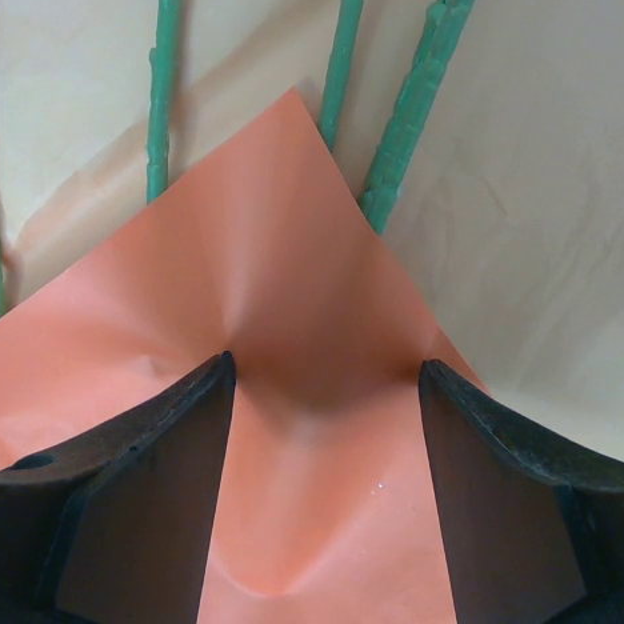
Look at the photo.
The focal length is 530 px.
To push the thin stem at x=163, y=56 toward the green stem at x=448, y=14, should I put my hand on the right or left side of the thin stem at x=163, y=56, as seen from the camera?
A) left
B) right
A
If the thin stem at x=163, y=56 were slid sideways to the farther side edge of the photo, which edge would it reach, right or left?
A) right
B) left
A
